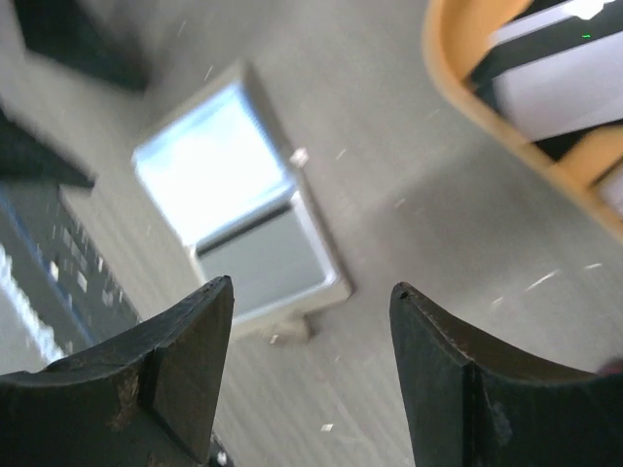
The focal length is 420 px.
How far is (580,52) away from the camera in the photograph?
0.600 feet

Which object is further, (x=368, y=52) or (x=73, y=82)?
(x=73, y=82)

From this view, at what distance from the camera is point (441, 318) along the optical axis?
10.4 cm

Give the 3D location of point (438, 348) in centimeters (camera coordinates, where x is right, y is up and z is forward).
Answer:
(2.7, -2.5, 9.0)

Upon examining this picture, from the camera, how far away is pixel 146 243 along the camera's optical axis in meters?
0.321

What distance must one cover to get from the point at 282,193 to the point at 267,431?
18.0 centimetres

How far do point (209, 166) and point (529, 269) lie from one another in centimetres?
19.5

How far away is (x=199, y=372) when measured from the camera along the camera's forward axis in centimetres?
10.9

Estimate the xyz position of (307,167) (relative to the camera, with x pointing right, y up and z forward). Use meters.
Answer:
(-0.003, 0.040, 0.258)

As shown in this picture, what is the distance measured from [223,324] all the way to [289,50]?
17.8cm

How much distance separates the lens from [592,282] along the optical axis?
0.685 ft

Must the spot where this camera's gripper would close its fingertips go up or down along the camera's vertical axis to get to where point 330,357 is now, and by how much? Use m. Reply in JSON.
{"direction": "down", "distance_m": 0.062}

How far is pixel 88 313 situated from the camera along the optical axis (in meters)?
0.360

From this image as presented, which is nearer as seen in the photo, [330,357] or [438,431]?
[438,431]

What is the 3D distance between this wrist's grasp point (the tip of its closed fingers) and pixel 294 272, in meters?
0.114

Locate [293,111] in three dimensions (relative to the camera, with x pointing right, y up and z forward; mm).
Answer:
(-11, 74, 255)

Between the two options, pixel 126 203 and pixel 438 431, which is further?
pixel 126 203

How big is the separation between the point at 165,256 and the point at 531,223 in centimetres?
24.5

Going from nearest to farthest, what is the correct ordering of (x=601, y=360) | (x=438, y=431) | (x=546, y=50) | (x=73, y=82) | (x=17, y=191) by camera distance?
(x=438, y=431) → (x=546, y=50) → (x=601, y=360) → (x=73, y=82) → (x=17, y=191)

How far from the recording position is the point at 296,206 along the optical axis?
0.255 m

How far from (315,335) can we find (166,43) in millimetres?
217

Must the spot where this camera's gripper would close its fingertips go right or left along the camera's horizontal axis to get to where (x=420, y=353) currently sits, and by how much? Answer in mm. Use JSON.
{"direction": "right", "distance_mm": 28}

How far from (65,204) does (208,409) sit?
0.296 meters

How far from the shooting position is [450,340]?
9.0cm

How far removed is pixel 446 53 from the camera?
0.200 meters

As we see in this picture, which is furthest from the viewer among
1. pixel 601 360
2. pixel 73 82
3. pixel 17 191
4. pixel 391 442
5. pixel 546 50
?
pixel 17 191

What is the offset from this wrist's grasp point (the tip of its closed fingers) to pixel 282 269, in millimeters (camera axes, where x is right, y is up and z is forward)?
(-17, -3, 116)
